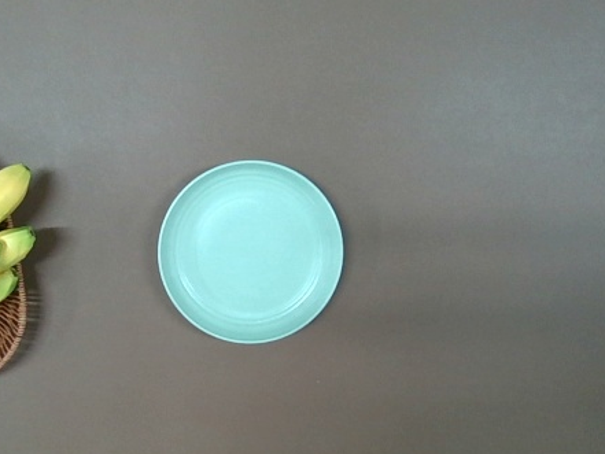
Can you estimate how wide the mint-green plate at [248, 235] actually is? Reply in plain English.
The span of the mint-green plate at [248, 235] from edge to edge is 19.9 cm.
